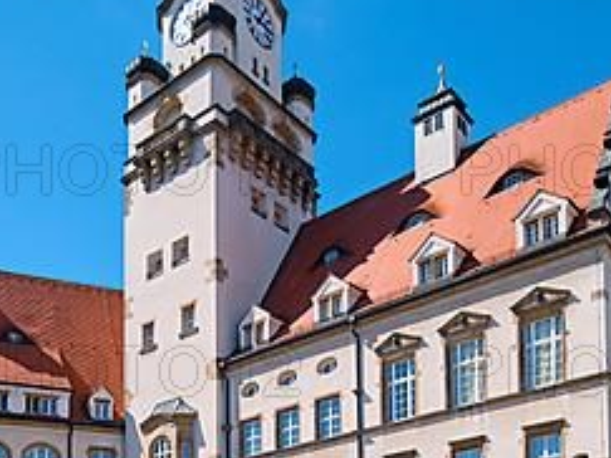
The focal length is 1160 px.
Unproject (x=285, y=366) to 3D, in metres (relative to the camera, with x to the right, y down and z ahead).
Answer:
(-0.78, 5.28, 44.68)

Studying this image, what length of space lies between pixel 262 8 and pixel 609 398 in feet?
95.0

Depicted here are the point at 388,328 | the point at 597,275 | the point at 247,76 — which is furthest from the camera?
the point at 247,76

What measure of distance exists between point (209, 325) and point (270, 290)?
11.9ft

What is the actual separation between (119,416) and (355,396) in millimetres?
14991

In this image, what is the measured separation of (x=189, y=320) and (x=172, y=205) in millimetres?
5323

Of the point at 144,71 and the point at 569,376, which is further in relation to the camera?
the point at 144,71

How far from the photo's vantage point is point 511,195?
40.5m

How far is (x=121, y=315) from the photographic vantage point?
58038mm

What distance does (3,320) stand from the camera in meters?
53.1

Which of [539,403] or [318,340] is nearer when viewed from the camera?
[539,403]

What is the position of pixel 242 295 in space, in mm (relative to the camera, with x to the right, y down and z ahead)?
(-2655, 2806, 48875)

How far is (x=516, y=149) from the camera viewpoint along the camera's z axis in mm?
42814

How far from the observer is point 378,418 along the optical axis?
1593 inches

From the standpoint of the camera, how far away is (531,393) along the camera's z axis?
35465 millimetres

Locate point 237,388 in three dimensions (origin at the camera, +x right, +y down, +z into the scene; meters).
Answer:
(-2.74, 6.44, 46.64)

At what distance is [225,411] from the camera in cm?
4673

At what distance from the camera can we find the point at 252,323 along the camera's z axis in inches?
1844

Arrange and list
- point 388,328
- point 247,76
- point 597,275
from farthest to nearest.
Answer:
1. point 247,76
2. point 388,328
3. point 597,275

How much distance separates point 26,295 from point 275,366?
16354 millimetres

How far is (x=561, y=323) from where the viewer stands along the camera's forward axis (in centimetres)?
3529

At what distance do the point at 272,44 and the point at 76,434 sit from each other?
67.4ft

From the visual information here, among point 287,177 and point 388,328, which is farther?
point 287,177
